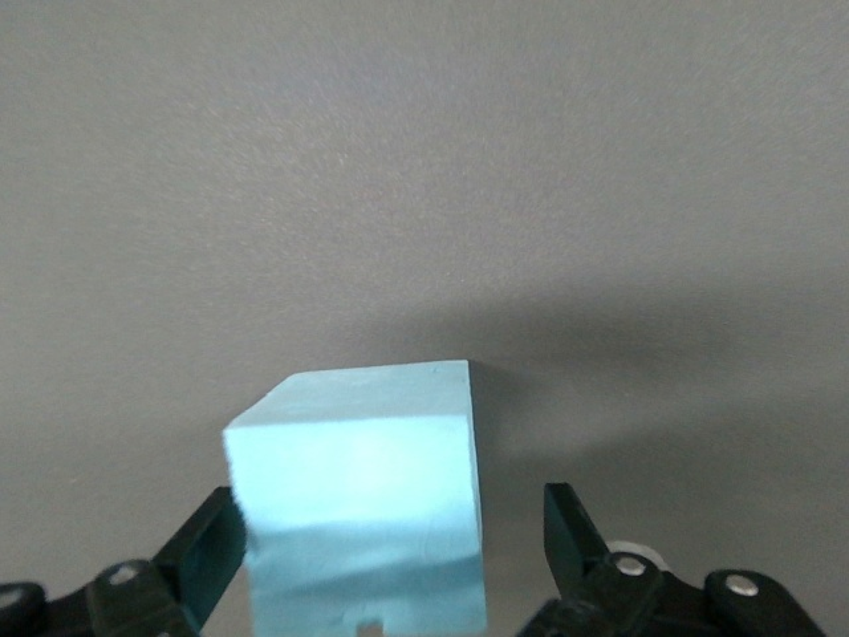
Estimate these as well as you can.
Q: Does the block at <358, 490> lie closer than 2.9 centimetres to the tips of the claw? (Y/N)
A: N
